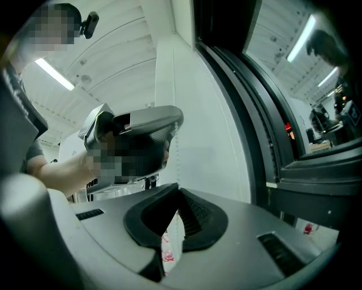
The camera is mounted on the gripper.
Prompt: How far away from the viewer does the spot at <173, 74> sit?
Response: 12in

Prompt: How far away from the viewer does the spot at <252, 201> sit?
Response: 7in

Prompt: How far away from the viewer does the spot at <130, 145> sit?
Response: 5in

